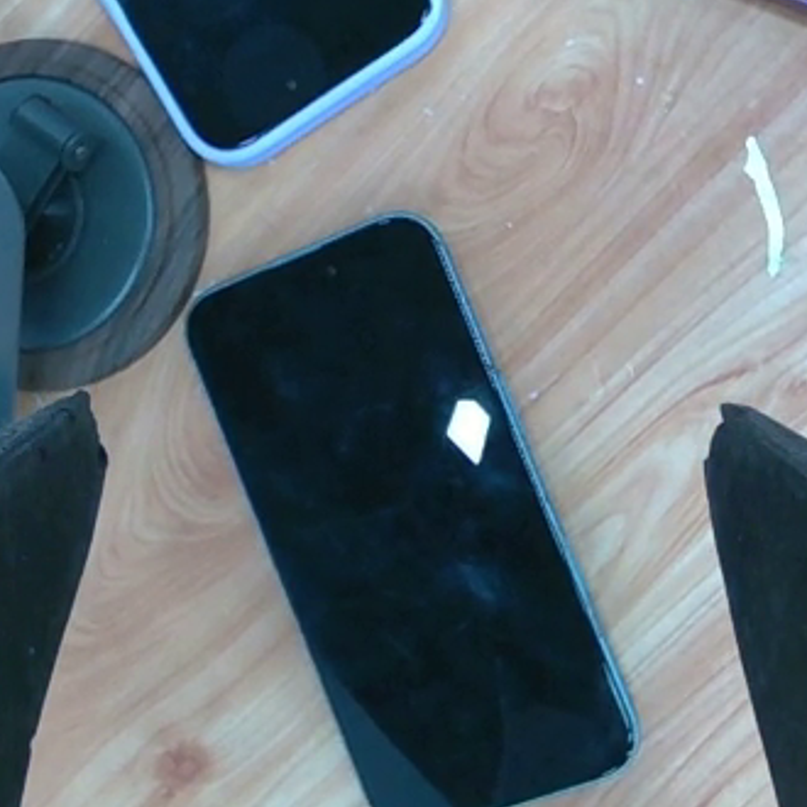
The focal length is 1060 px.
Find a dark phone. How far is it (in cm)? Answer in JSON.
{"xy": [346, 372], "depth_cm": 26.4}
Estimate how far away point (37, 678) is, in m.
0.12
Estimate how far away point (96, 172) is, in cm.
27.3
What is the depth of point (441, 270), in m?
0.26
